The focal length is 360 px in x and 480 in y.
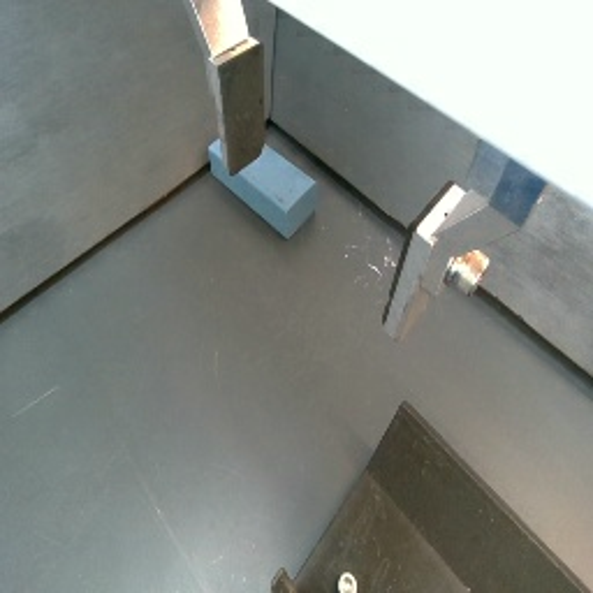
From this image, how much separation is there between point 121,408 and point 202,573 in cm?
9.9

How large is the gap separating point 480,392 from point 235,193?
24.1 centimetres

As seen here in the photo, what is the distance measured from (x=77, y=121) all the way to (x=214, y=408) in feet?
0.689

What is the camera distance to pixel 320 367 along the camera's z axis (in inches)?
10.30

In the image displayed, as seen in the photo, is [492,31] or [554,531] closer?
[492,31]

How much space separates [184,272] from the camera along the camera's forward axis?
30.2 centimetres

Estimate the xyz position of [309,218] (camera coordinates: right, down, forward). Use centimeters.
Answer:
(1.8, -5.5, 33.2)

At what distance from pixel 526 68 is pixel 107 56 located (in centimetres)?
33.4

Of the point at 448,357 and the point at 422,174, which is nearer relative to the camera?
the point at 448,357

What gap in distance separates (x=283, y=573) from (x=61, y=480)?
165mm

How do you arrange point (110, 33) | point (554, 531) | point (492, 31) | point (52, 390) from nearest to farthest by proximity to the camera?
point (492, 31)
point (554, 531)
point (52, 390)
point (110, 33)

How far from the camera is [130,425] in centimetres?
24.0

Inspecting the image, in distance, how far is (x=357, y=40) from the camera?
79mm

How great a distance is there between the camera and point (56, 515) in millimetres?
215

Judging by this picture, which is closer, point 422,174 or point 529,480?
point 529,480

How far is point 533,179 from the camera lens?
84mm

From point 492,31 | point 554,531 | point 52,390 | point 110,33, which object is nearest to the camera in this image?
point 492,31

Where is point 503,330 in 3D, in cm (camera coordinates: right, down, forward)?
(16.5, 1.8, 27.6)

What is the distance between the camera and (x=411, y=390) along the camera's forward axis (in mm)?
253

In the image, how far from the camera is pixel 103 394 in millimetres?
250

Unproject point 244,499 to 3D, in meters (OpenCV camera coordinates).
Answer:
(-0.027, 0.091, 0.219)

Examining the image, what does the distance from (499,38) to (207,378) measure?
230mm

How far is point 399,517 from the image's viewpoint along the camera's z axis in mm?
208
